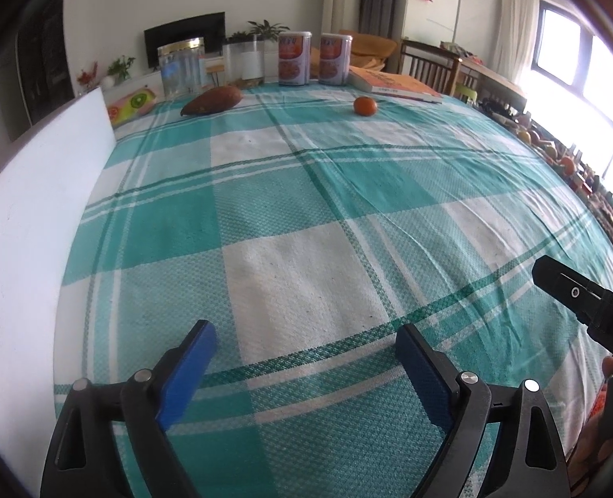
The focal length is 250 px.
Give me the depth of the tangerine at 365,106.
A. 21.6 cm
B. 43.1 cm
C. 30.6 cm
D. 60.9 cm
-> C. 30.6 cm
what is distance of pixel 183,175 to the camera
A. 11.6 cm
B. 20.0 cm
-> B. 20.0 cm
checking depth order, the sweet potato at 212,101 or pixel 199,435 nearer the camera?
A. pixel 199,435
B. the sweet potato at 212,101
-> A. pixel 199,435
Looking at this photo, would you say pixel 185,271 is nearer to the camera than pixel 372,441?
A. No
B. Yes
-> A. No
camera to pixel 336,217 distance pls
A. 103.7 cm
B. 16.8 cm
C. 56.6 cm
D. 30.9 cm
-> B. 16.8 cm
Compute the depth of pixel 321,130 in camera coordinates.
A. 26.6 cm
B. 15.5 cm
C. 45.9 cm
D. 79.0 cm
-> A. 26.6 cm
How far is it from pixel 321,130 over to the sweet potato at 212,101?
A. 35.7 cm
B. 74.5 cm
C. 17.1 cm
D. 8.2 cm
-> C. 17.1 cm
